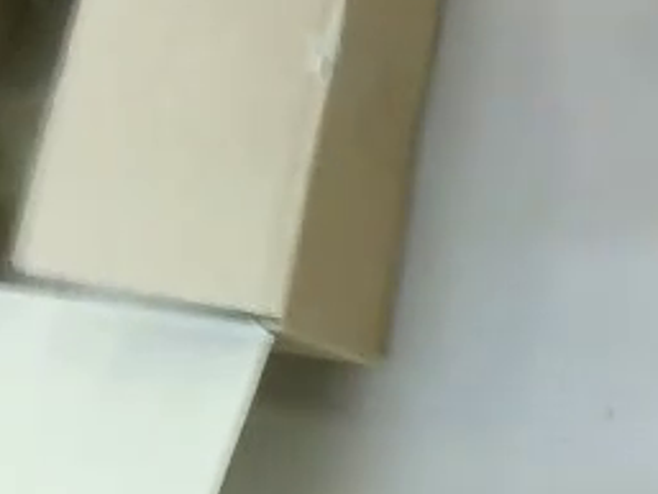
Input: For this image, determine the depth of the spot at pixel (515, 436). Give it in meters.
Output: 0.423 m
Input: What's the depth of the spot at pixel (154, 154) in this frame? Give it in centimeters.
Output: 40.0 cm
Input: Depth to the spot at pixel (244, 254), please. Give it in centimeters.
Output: 38.4 cm
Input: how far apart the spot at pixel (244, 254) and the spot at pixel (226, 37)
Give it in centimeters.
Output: 10.0 cm
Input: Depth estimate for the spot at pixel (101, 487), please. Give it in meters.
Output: 0.388 m
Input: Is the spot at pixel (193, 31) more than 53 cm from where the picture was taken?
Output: no
